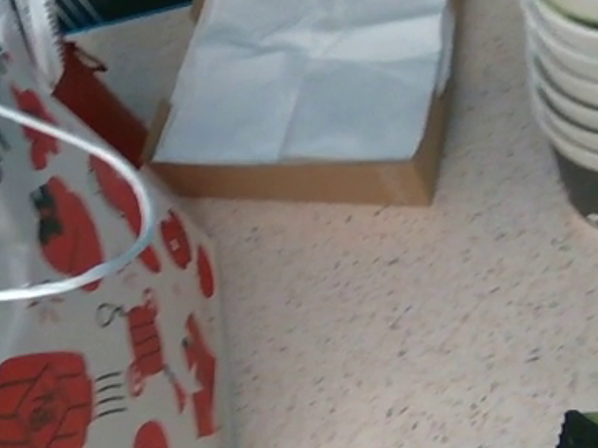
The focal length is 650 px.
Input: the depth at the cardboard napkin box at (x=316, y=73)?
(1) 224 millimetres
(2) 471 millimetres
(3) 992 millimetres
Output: (2) 471 millimetres
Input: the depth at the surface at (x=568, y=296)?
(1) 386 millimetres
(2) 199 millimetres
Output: (1) 386 millimetres
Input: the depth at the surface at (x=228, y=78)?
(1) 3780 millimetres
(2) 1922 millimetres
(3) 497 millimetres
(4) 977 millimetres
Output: (3) 497 millimetres
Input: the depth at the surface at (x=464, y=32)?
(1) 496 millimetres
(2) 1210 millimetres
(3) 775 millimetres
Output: (1) 496 millimetres
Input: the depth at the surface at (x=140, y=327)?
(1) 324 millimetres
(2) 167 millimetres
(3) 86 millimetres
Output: (1) 324 millimetres
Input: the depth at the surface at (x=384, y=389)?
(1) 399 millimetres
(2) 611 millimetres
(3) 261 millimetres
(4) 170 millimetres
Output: (1) 399 millimetres
